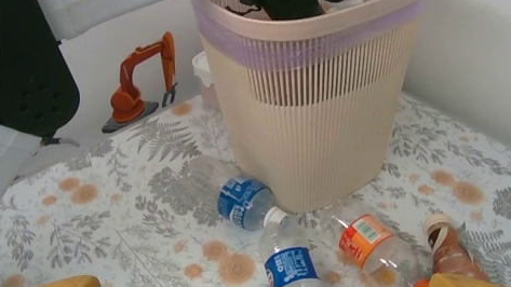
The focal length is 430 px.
1. What would you say the width of the orange label at (365, 233) is? (in centimetres) Round it. Reply in plain English.
5 cm wide.
2. What's the range from the camera to the orange label at (365, 233)? (in centimetres) Round it. Reply in plain English.
I'd say 49 cm.
3. Find the distance between the blue label at (291, 265) and the brown bottle at (449, 256). (in centimetres) Round it. Reply in plain English.
Roughly 18 cm in a straight line.
